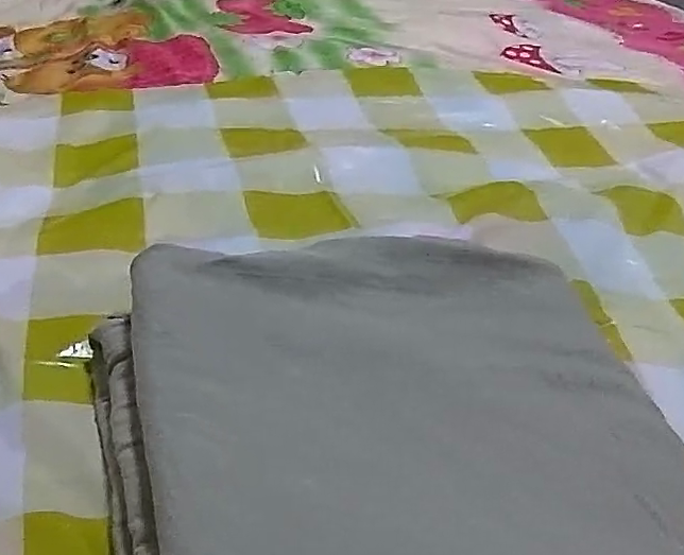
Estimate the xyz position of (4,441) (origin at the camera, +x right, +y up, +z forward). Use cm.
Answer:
(-11.9, -5.4, 25.8)

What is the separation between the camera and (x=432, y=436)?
252 millimetres

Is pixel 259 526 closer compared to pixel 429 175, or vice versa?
pixel 259 526

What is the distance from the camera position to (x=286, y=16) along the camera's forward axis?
881 mm

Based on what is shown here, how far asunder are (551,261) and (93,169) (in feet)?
0.900

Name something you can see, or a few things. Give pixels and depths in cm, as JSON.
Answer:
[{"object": "grey-green folded pants", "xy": [393, 468], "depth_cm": 23.4}]

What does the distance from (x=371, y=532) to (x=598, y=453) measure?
0.100 m

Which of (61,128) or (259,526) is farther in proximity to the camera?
(61,128)

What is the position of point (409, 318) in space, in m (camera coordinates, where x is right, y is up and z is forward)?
(0.026, -0.016, 0.310)

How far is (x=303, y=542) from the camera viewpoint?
19.7cm

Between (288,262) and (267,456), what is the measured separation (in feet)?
0.354

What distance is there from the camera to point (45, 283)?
13.65 inches

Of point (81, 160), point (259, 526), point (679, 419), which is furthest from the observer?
point (81, 160)

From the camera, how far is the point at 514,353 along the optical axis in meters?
0.306

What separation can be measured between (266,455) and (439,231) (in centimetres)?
21.8

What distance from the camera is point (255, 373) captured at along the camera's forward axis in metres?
0.255

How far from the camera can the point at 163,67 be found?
0.663m

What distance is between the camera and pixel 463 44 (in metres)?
0.812
